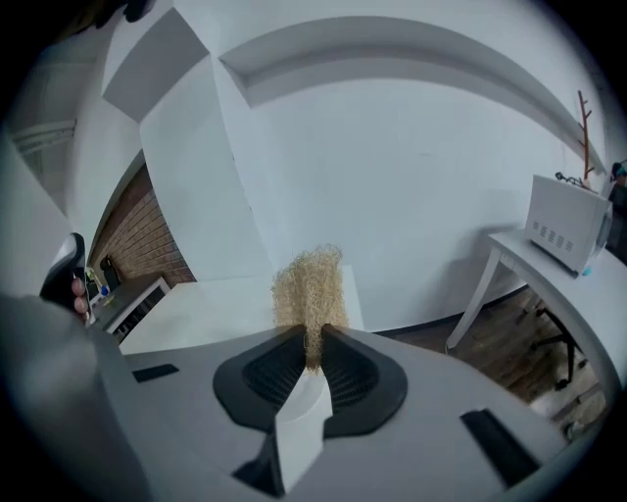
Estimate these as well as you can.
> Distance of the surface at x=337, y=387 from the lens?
Around 7.7 cm.
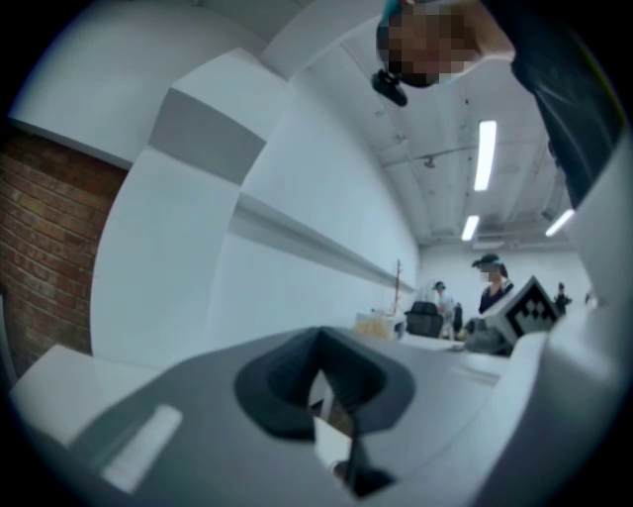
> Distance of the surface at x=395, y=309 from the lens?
Around 181.0 cm.
